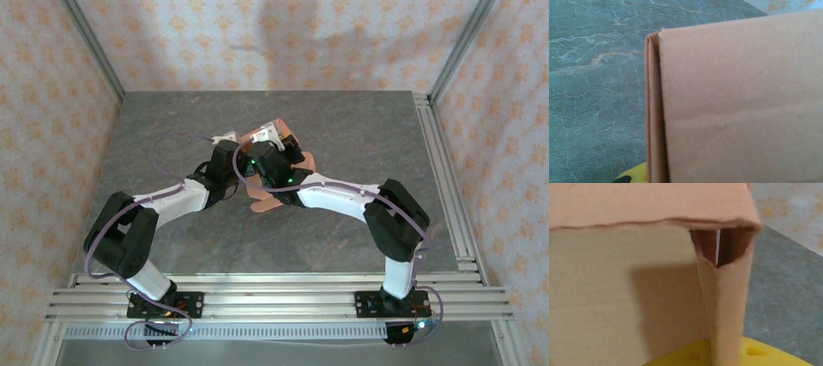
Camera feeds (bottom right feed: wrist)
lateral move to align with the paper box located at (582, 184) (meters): 0.027 left
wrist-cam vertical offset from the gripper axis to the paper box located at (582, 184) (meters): 0.054 up
